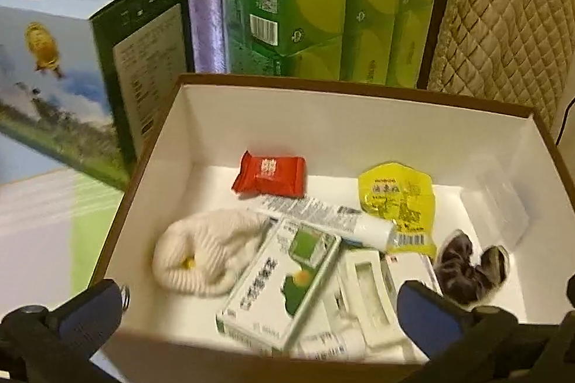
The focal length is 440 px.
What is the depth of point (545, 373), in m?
0.06
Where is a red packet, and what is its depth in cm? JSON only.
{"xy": [270, 175], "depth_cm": 41.2}
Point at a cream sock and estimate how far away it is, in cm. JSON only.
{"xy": [207, 252], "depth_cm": 33.3}
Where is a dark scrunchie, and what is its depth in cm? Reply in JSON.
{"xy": [470, 267], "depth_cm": 34.3}
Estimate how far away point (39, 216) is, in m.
0.41
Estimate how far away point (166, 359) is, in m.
0.23
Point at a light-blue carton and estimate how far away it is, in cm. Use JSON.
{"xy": [67, 59], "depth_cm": 32.8}
